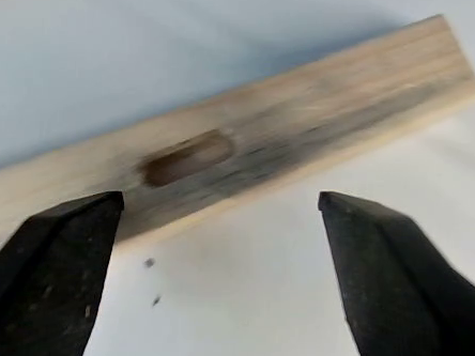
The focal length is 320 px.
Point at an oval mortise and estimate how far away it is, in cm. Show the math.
Location: (189, 157)
Edge pixels: (144, 175), (230, 141)
Size in the image = √((230 - 144)² + (175 - 141)²) = 92 px
True size ≈ 3.2 cm
Distance from the camera = focal length · true size / size in the image = 320 · 3.2 / 92 = 11.1 cm
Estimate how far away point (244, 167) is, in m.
0.11
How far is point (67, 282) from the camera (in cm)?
7.1
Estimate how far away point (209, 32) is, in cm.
15.0
